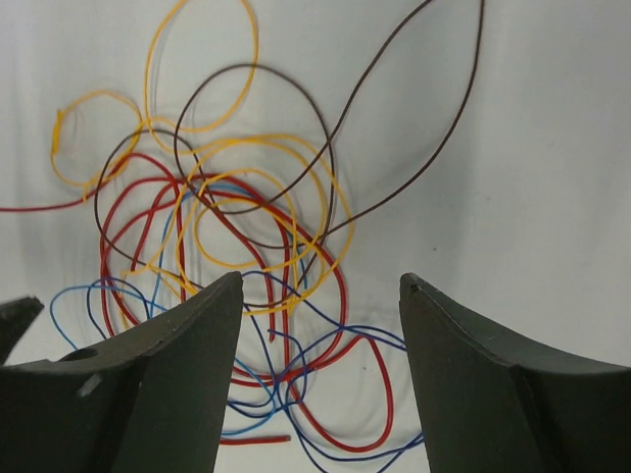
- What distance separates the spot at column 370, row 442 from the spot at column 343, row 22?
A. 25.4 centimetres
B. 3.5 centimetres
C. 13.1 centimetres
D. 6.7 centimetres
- A
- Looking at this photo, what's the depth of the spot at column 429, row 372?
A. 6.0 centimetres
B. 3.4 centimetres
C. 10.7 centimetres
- C
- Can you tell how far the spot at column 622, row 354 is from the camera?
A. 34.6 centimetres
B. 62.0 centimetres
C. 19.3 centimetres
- C
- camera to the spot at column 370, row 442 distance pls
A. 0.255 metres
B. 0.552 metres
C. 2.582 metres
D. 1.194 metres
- A
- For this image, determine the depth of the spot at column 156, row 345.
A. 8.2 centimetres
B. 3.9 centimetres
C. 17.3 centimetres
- A
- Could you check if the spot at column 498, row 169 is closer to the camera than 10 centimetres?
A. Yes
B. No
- B
